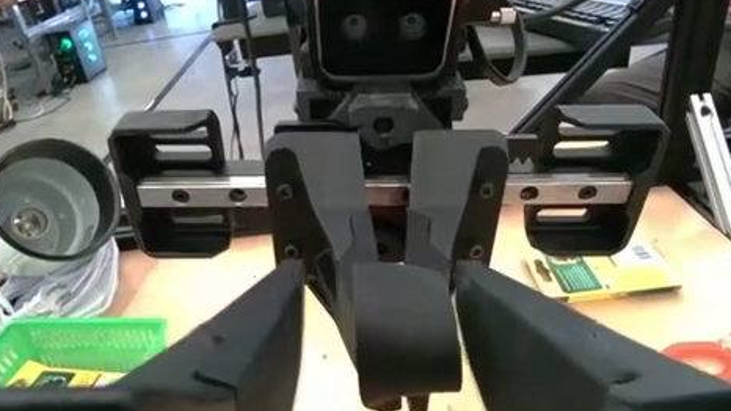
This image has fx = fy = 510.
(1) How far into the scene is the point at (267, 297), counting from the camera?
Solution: Around 85 mm
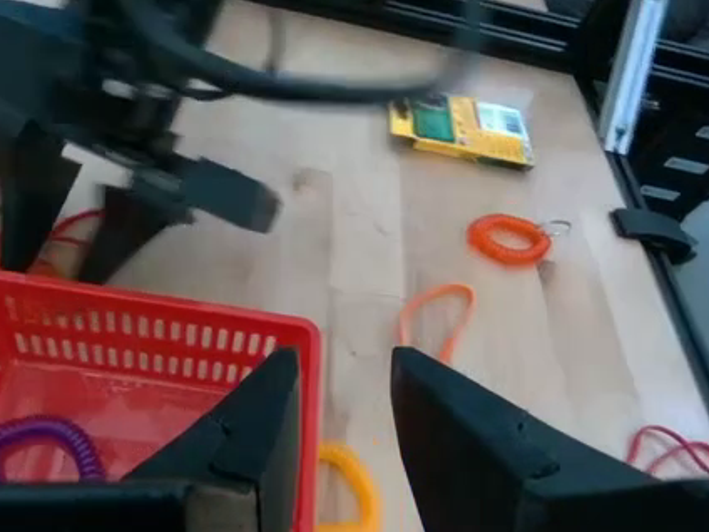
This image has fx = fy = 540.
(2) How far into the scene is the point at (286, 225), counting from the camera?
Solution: Around 335 mm
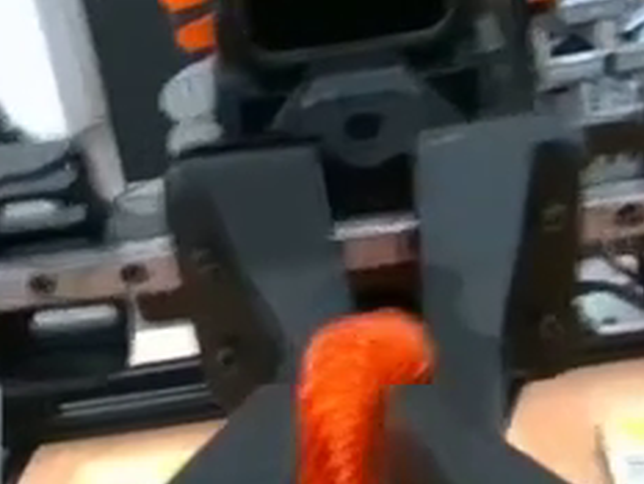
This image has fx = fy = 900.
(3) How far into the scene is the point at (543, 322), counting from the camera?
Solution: Around 171 mm
